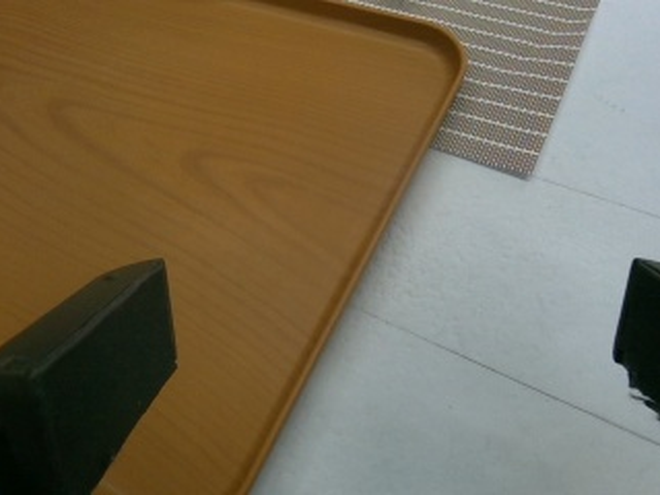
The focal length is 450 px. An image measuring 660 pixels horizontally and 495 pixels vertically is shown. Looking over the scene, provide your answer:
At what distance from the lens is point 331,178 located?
212 millimetres

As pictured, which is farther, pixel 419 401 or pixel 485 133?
pixel 485 133

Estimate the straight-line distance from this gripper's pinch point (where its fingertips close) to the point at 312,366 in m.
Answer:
0.07

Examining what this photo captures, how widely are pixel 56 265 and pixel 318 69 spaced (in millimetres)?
164

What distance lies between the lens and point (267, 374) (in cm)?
17.3

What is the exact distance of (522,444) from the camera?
0.15 meters

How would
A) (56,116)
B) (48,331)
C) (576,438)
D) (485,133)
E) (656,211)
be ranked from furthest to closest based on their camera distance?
(56,116), (485,133), (656,211), (576,438), (48,331)

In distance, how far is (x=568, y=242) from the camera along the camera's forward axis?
18.5 centimetres

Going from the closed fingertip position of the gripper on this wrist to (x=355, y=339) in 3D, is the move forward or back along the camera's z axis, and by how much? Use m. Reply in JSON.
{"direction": "forward", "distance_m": 0.067}

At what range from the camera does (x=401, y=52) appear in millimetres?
244

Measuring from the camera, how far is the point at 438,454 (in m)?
0.15

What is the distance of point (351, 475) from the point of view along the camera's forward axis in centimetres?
15.6

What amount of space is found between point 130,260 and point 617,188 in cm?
22.1

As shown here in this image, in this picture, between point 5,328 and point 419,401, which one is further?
point 5,328

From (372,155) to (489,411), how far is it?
12.3 cm

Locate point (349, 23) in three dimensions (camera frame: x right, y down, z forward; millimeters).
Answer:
(12, -129, 257)

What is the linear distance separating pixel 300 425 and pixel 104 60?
0.801 ft

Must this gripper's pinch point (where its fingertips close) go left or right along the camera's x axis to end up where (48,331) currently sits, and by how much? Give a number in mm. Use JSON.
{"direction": "left", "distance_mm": 54}

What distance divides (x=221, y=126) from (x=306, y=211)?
0.238 feet

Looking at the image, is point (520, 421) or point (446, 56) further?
point (446, 56)

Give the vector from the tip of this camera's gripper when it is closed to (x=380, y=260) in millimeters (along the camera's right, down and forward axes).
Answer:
(8, -1, 81)

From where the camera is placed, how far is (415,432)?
0.523 feet

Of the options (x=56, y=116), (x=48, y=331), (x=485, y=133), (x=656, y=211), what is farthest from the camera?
(x=56, y=116)

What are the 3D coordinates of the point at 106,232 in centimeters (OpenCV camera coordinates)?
(-10.5, -0.7, 21.6)

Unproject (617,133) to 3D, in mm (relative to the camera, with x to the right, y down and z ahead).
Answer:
(138, -55, 206)

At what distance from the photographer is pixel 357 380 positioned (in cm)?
17.1

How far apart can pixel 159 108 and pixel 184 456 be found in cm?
17.9
